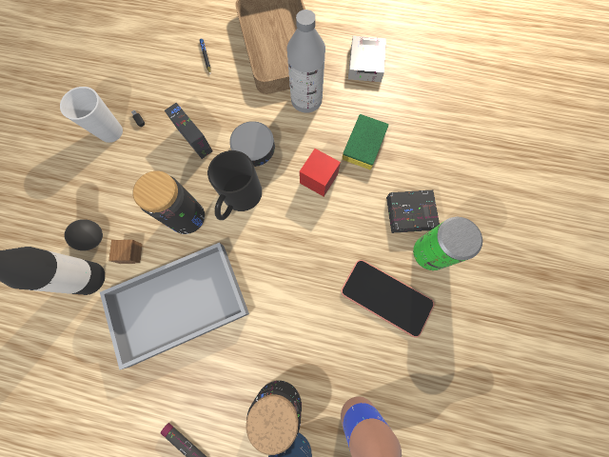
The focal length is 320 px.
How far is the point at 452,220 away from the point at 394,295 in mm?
166

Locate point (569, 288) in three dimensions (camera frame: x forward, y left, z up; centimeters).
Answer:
(56.4, -47.1, -10.6)

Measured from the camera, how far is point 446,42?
2.321 feet

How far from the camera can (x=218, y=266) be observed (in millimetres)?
579

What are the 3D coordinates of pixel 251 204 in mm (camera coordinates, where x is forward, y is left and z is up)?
(592, 98, 45)

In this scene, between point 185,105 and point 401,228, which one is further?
point 185,105

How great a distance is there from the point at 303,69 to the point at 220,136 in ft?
0.712

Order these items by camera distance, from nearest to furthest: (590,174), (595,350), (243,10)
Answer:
1. (595,350)
2. (590,174)
3. (243,10)

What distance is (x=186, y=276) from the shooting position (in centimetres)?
57.5

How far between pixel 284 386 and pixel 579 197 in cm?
64.4

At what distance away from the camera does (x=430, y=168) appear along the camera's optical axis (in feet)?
2.059

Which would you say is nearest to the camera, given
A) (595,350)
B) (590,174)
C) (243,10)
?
(595,350)

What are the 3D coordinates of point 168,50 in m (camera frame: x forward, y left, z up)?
(0.711, 0.304, 0.397)

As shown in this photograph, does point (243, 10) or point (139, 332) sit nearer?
point (139, 332)

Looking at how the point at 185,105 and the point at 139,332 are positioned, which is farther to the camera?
the point at 185,105

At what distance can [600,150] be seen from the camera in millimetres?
633

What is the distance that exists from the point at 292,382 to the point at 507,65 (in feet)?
2.564

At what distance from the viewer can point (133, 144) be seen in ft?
2.134

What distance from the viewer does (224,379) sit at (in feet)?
1.745

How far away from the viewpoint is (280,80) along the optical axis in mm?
648

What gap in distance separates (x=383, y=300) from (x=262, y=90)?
488mm

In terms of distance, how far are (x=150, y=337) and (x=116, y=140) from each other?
0.402 m

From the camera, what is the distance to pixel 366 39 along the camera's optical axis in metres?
0.677
